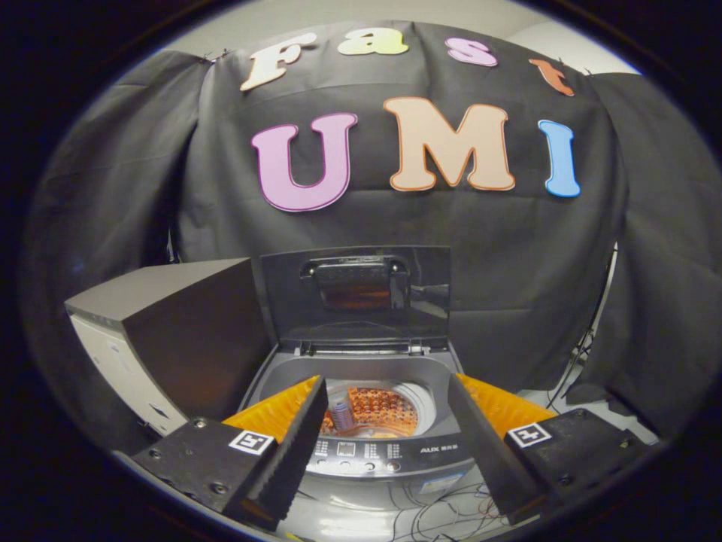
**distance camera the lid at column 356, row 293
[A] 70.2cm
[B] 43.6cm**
[B]

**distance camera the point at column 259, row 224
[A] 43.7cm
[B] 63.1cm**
[B]

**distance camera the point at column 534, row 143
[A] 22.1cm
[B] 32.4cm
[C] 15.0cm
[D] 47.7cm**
[D]

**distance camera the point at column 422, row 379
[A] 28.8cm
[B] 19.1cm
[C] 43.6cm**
[C]

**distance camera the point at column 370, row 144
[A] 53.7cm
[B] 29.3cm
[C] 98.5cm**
[A]

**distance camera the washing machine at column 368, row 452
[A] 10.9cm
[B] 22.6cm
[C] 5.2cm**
[B]

